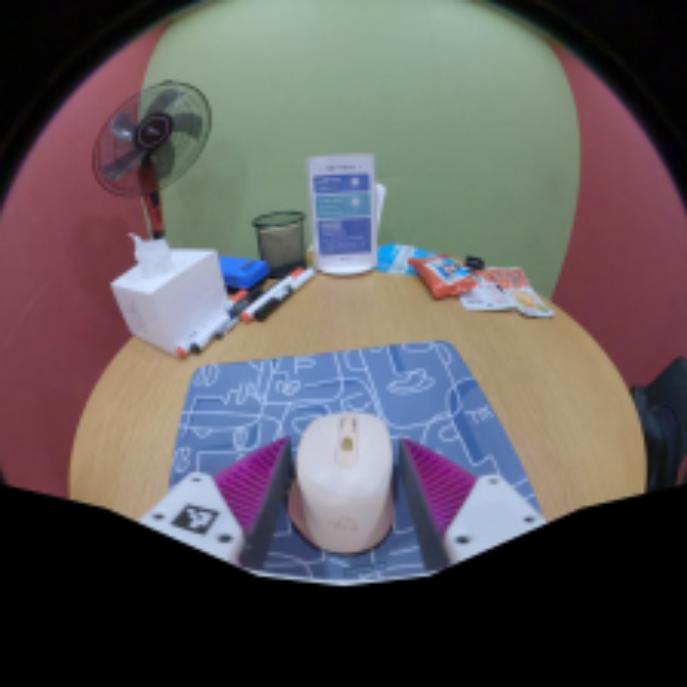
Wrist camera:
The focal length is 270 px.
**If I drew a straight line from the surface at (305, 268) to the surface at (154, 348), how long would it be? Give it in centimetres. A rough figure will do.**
28 centimetres

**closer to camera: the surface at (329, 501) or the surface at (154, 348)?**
The surface at (329, 501)

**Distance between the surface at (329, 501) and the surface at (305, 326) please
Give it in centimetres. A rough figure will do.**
24 centimetres

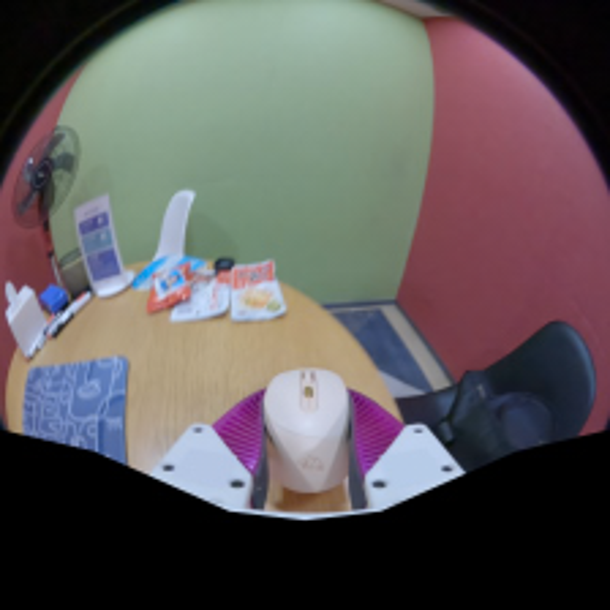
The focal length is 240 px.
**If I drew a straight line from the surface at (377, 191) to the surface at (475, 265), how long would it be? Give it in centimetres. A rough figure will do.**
65 centimetres

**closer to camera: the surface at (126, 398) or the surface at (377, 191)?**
The surface at (126, 398)

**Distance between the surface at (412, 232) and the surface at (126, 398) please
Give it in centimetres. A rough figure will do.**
158 centimetres

